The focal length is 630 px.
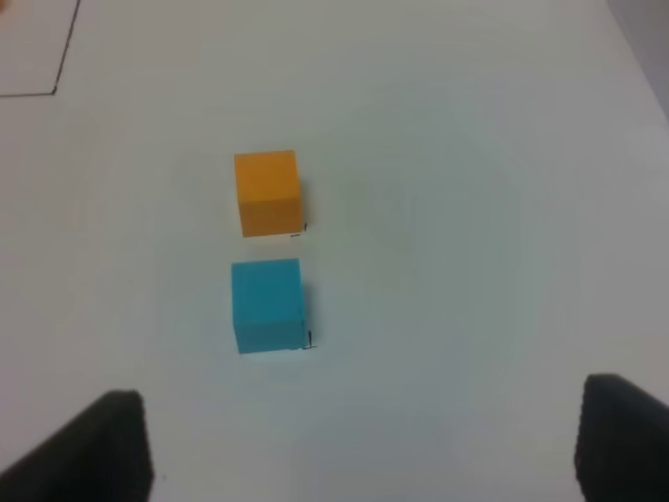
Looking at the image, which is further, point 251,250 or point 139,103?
point 139,103

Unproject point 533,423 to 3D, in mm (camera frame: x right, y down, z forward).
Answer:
(114, 95, 358)

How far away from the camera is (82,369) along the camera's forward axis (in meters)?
0.370

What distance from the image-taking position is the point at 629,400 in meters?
0.106

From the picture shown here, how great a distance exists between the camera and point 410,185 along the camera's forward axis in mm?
456

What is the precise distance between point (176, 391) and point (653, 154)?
15.07 inches

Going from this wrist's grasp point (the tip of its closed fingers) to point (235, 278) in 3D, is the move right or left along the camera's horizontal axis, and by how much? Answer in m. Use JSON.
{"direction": "left", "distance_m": 0.060}

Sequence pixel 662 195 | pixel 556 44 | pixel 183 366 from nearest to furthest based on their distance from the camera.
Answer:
pixel 183 366 → pixel 662 195 → pixel 556 44

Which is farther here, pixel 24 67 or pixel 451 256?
pixel 24 67

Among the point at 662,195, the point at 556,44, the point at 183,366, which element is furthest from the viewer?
the point at 556,44

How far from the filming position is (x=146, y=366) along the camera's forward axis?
0.372 metres

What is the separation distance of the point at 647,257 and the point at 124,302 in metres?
0.342

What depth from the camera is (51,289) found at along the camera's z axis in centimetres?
39.9

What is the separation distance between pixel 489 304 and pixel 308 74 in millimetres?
246

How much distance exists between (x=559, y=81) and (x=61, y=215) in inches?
15.72

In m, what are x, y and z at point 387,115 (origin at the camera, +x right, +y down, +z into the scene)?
(0.043, -0.110, 0.496)

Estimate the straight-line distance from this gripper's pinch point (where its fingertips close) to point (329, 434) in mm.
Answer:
242

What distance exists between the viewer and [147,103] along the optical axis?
494 millimetres

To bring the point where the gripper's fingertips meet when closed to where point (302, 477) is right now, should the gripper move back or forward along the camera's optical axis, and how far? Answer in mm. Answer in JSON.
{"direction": "forward", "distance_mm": 218}

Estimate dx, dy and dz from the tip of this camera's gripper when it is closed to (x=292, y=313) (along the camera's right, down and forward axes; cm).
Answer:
(-2.7, 0.2, 23.3)

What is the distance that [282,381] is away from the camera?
0.369 meters

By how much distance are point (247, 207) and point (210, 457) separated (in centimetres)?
15.0

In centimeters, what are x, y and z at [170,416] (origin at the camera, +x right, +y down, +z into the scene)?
(-9.0, 9.1, 35.5)

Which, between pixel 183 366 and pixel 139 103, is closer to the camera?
pixel 183 366

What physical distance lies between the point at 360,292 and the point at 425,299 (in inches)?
1.67

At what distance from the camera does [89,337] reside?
38.2cm

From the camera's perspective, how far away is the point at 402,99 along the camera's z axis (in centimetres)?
50.7
